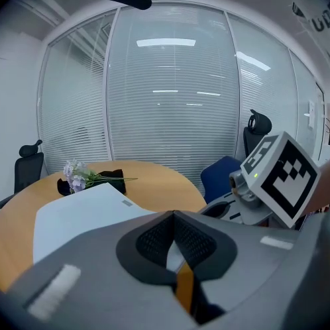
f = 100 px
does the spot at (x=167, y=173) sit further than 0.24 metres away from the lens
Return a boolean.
true
